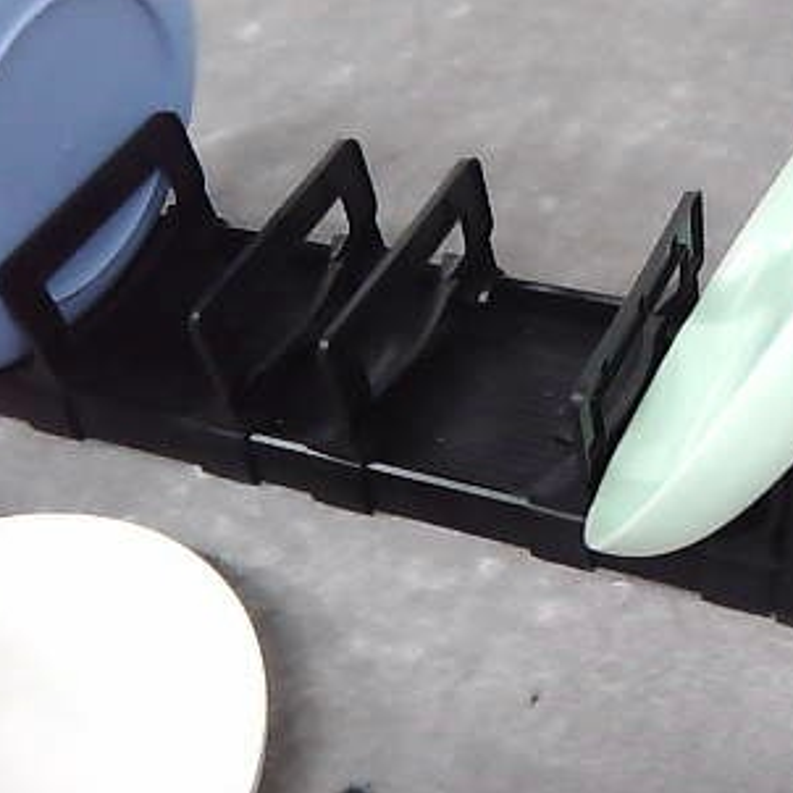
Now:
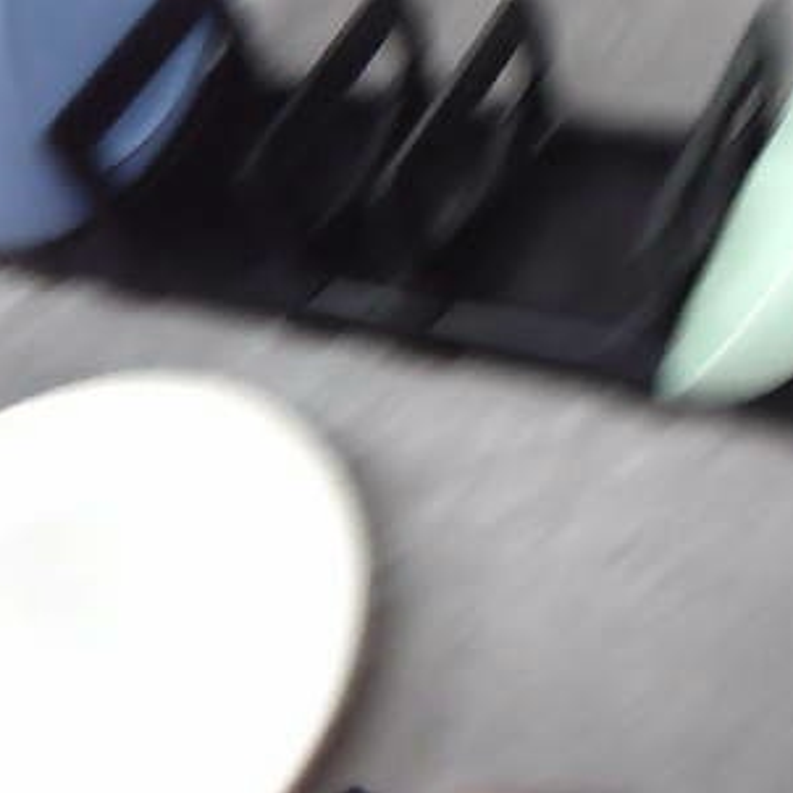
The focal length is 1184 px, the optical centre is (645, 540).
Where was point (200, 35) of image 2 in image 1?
[155, 183]
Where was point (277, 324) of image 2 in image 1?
[205, 462]
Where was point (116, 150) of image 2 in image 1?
[62, 289]
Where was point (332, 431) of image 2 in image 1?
[249, 572]
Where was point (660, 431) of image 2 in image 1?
[575, 582]
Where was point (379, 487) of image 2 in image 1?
[296, 625]
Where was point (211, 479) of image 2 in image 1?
[126, 611]
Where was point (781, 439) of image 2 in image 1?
[691, 593]
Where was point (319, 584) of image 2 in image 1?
[227, 720]
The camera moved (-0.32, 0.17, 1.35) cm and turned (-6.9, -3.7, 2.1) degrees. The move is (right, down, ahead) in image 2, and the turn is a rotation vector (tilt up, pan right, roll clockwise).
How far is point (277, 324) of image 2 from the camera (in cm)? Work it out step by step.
In image 1: (205, 462)
Lens distortion: small
With the camera's turn undone = (205, 462) rotated by (6.9, 3.7, -2.1) degrees = (279, 335)
Shift in y = 335 − 324 = 11 px
Pixels from centre = 335 − 540 = -205 px
Depth = (focal length × move down − pixels from centre × move ahead) / shift = (1184 × 0.17 − (-205) × 1.35) / 11 = (201.28 − (-276.75)) / 11 = 478.03 / 11 = 43.5 cm
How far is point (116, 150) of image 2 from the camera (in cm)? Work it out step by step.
In image 1: (62, 289)
Lens distortion: small
With the camera's turn undone = (62, 289) rotated by (6.9, 3.7, -2.1) degrees = (126, 166)
Shift in y = 166 − 150 = 16 px
Pixels from centre = 166 − 540 = -374 px
Depth = (focal length × move down − pixels from centre × move ahead) / shift = (1184 × 0.17 − (-374) × 1.35) / 16 = (201.28 − (-504.9)) / 16 = 706.18 / 16 = 44.1 cm
